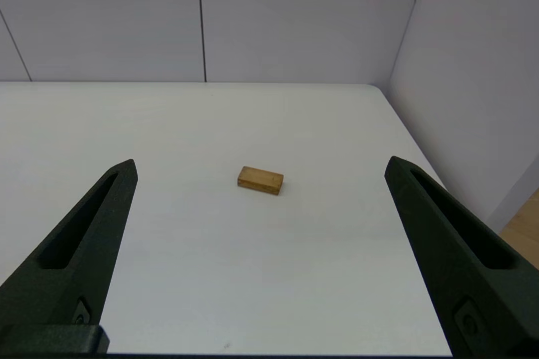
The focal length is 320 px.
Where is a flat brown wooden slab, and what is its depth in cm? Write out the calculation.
Location: (259, 180)
Endpoints: (238, 175), (282, 185)
Size in pixels = √((282 - 238)² + (185 - 175)²) = 45 px
Physical size ≈ 6.0 cm
Distance = focal length × physical size / size in pixels = 320 × 6.0 / 45 = 42.7 cm
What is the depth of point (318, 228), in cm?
38.2
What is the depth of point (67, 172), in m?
0.471
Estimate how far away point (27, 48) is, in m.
0.667
